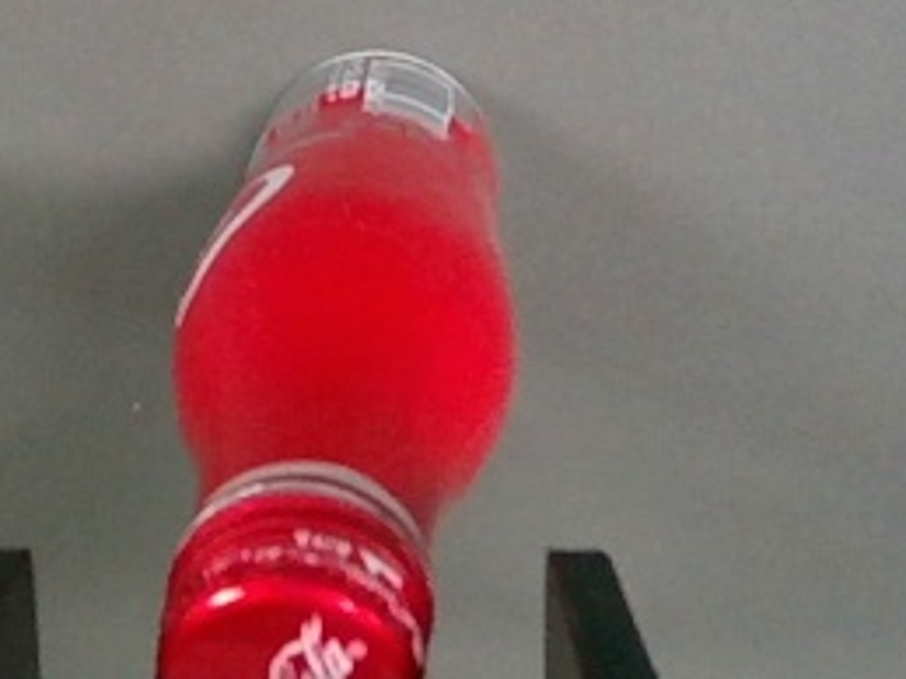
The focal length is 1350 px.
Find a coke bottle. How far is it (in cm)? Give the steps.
Pixel: (341, 379)
Edge pixels: (179, 415), (497, 432)
Apparent size = sqrt((497 - 179)^2 + (432 - 415)^2) = 318 px
Actual size ≈ 4.5 cm
Depth = focal length * actual size / apparent size = 1350 * 4.5 / 318 = 19.1 cm
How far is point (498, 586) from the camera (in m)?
0.334
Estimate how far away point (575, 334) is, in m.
0.316
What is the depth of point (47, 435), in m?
0.326
